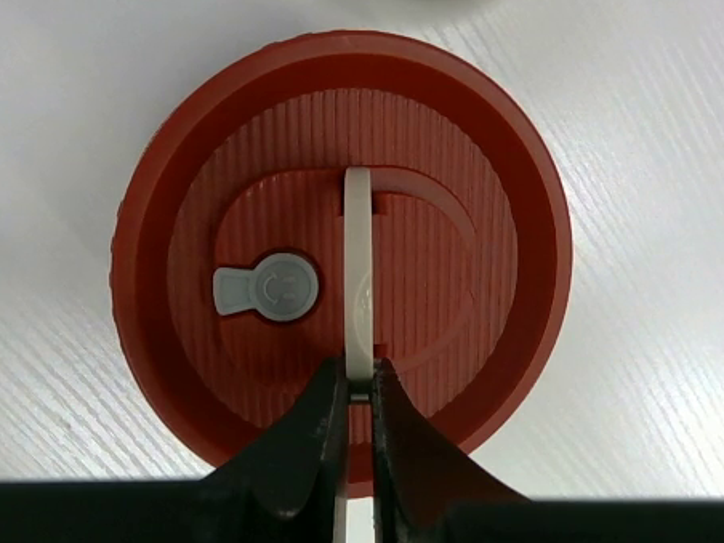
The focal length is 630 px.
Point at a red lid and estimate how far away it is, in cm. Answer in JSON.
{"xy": [236, 185], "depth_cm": 14.7}
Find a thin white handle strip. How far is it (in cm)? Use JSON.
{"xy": [356, 176], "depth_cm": 13.9}
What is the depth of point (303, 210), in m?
0.15
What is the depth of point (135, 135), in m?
0.19
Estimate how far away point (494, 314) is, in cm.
15.9
